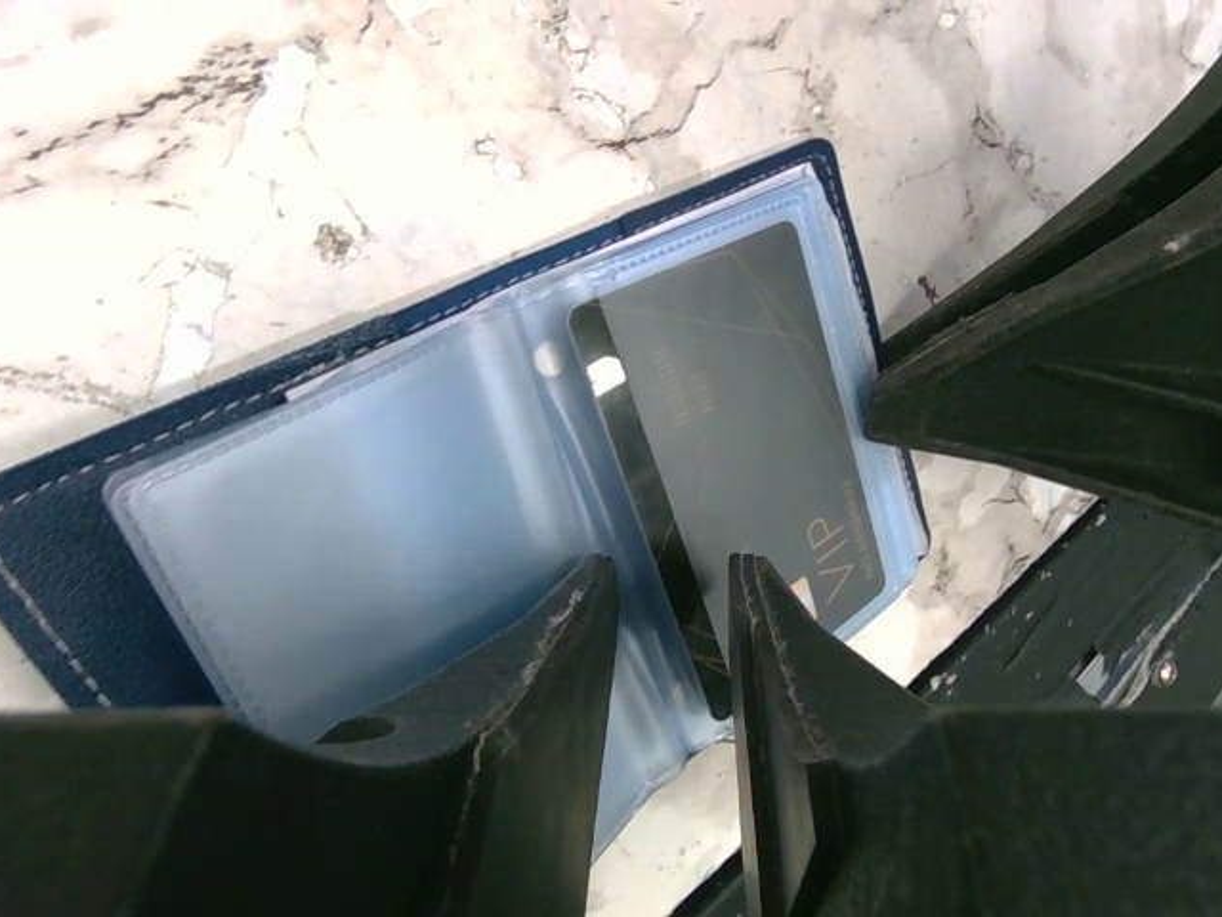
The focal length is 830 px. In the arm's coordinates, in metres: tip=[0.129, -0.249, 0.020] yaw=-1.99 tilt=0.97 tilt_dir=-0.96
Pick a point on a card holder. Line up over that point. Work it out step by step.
Card holder: at (270, 549)
Where the gripper would land: (657, 568)
Error right in the image ≈ -0.064 m
Error up in the image ≈ 0.010 m
Image right, in the arm's axes = (cos(yaw), sin(yaw)) = (cos(-1.99), sin(-1.99)) = (-0.407, -0.913)
Image up, in the arm's axes = (-sin(yaw), cos(yaw)) = (0.913, -0.407)
Move = error right × image right + error up × image up = -0.064 × (-0.407, -0.913) + 0.010 × (0.913, -0.407) = (0.035, 0.054) m
New position = tip + move = (0.129, -0.249) + (0.035, 0.054) = (0.164, -0.195) m
Length of the move = √(0.035² + 0.054²) = 0.064 m
Lined up already (within 0.02 m)? 0.064 ≥ 0.02, so no
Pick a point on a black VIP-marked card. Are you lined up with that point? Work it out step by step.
Black VIP-marked card: at (703, 352)
Where the gripper would land: (657, 568)
Error right in the image ≈ 0.010 m
Error up in the image ≈ 0.039 m
Image right, in the arm's axes = (cos(yaw), sin(yaw)) = (cos(-1.99), sin(-1.99)) = (-0.407, -0.913)
Image up, in the arm's axes = (-sin(yaw), cos(yaw)) = (0.913, -0.407)
Move = error right × image right + error up × image up = 0.010 × (-0.407, -0.913) + 0.039 × (0.913, -0.407) = (0.032, -0.025) m
New position = tip + move = (0.129, -0.249) + (0.032, -0.025) = (0.161, -0.274) m
Length of the move = √(0.032² + (-0.025)²) = 0.041 m
Lined up (within 0.02 m)? 0.041 ≥ 0.02, so no
